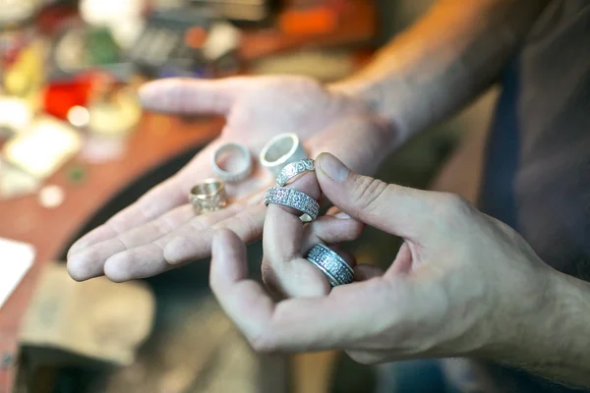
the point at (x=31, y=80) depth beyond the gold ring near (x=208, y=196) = 14.9cm
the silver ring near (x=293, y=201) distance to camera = 35.7cm
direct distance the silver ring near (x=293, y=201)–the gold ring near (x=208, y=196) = 6.0cm
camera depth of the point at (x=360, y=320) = 32.1cm
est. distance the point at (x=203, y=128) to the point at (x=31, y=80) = 12.1cm
